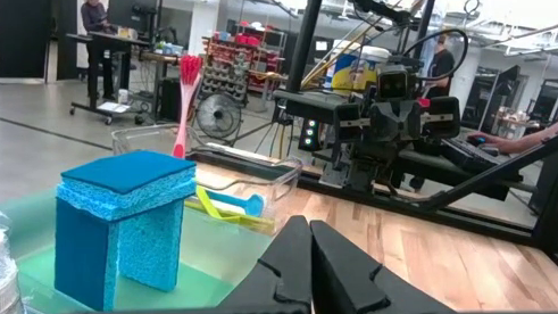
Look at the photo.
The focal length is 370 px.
Query: How far back from the lens is the spot at pixel [434, 170]?
Options: 485mm | 718mm
Result: 718mm
Query: Of the spot at pixel [511, 49] and the spot at pixel [276, 267], which is a longer way from the camera?
Options: the spot at pixel [511, 49] | the spot at pixel [276, 267]
Result: the spot at pixel [511, 49]
Query: closest to cam between the spot at pixel [135, 19] and the spot at pixel [307, 249]?
Options: the spot at pixel [135, 19] | the spot at pixel [307, 249]
Result: the spot at pixel [307, 249]
Query: Which is nearer to us in this shot, the spot at pixel [133, 7] or the spot at pixel [285, 238]?
Options: the spot at pixel [133, 7] | the spot at pixel [285, 238]
Result: the spot at pixel [285, 238]
Query: Q: distance between the spot at pixel [276, 267] and the spot at pixel [511, 49]?
Options: 4176mm | 2065mm
Result: 4176mm
Query: how far is it the spot at pixel [135, 19] to the spot at pixel [307, 249]
Options: 4023mm | 837mm | 1835mm
Result: 4023mm
Query: So how far is the spot at pixel [434, 170] from the spot at pixel [133, 7]?
Options: 2050mm | 1154mm | 3640mm
Result: 3640mm
